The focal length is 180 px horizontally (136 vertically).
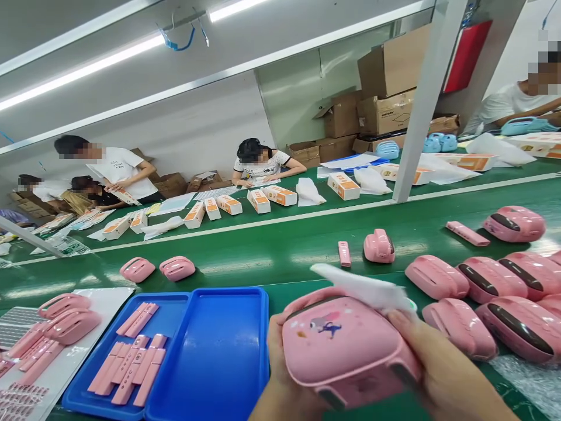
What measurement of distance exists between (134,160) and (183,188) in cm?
202.7

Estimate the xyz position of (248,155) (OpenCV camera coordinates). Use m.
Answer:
(-0.243, -0.536, 1.329)

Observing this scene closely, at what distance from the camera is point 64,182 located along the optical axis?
6.213 ft

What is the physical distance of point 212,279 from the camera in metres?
0.683

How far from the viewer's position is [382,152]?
4.776 ft

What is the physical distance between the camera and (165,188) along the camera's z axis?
2.949 m

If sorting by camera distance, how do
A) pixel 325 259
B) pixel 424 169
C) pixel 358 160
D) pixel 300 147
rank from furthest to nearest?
1. pixel 300 147
2. pixel 358 160
3. pixel 424 169
4. pixel 325 259

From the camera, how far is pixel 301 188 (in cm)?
114.6

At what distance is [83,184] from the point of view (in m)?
1.629

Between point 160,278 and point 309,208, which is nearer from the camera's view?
point 160,278

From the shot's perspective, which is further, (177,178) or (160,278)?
(177,178)

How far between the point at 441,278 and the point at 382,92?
2545 millimetres

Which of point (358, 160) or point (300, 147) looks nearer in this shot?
point (358, 160)

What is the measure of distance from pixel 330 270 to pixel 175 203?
1.563 m

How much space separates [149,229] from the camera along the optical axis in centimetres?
104.0

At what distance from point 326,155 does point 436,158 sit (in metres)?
1.959

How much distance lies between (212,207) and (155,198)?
111.7 cm

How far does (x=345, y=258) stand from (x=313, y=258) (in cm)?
10.2

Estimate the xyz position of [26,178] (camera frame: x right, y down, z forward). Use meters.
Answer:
(-3.181, -0.545, 1.690)

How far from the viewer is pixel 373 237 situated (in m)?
0.666

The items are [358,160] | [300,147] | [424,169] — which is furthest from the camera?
[300,147]

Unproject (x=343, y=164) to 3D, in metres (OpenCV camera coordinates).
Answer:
(0.424, -0.431, 1.408)

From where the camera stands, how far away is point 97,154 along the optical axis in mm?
1230
